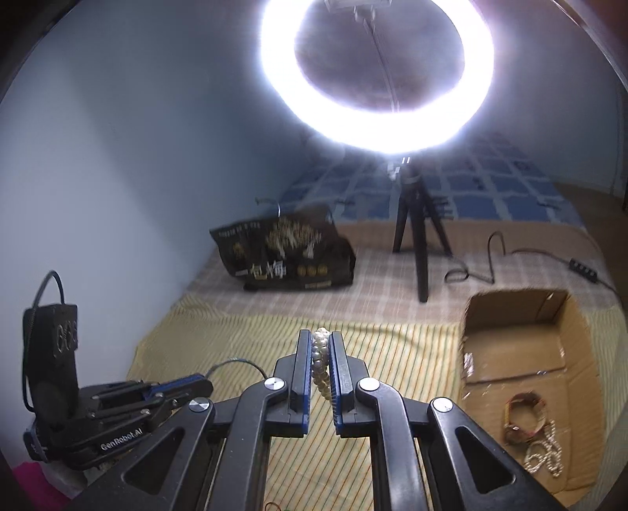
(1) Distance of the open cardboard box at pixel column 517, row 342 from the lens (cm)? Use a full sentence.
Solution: In camera coordinates, the open cardboard box at pixel column 517, row 342 has a depth of 22.0 cm.
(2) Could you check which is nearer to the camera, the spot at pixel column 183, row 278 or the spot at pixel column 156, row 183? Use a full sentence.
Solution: Depth-wise, of the spot at pixel column 183, row 278 and the spot at pixel column 156, row 183, the nearer is the spot at pixel column 156, row 183.
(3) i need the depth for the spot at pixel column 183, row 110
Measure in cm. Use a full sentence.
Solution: Seen from the camera, the spot at pixel column 183, row 110 lies at a depth of 48.4 cm.
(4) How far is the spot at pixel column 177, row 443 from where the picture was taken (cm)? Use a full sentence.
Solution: The camera's distance to the spot at pixel column 177, row 443 comes out to 5.1 cm.
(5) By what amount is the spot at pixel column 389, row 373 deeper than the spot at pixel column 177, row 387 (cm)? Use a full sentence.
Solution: The camera's distance to the spot at pixel column 389, row 373 is greater than its distance to the spot at pixel column 177, row 387 by 11.8 cm.
